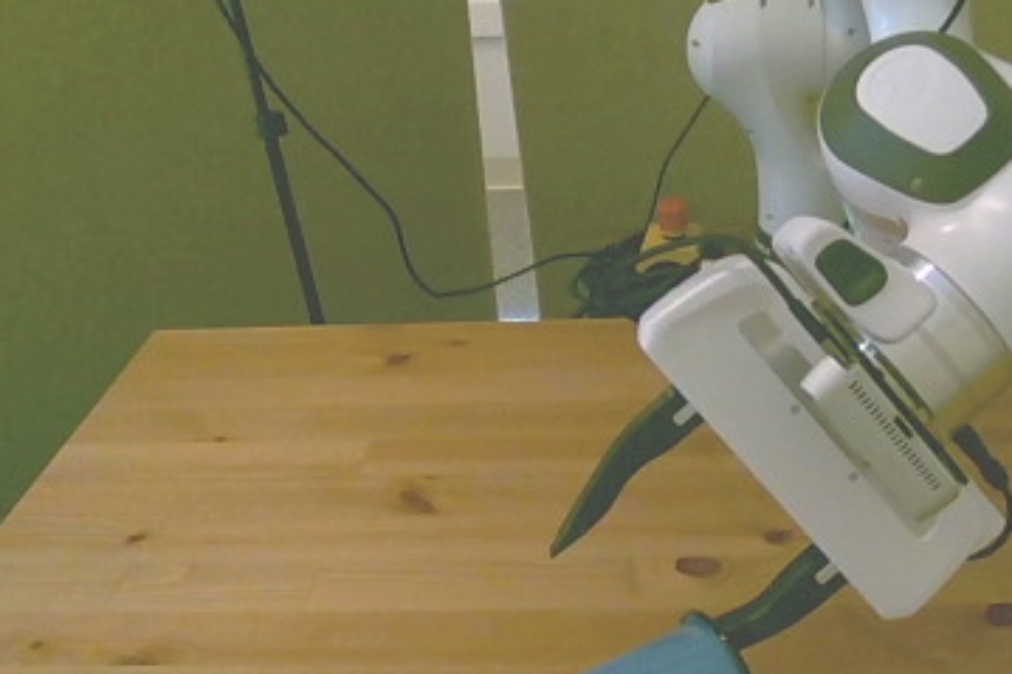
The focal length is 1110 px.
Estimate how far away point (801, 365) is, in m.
0.52
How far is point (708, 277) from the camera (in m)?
0.51
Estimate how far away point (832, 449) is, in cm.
52.8
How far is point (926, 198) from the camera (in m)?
0.52
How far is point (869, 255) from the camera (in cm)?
62.1
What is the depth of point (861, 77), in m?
0.54
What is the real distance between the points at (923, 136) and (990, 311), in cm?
8.8
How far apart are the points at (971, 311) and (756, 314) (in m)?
0.10
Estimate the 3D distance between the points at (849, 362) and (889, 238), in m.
0.10
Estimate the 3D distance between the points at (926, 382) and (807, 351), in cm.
5.6
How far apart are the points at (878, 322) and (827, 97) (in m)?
0.13
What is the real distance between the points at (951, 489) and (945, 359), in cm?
7.4
